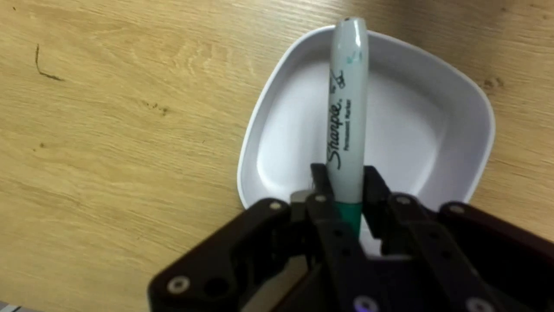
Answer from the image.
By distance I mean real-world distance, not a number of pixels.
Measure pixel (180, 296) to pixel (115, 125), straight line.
28.8 cm or so.
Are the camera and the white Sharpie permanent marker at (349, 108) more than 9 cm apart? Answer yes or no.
yes
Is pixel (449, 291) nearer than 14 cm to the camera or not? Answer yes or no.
yes
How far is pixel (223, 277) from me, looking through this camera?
That's 8.7 cm.
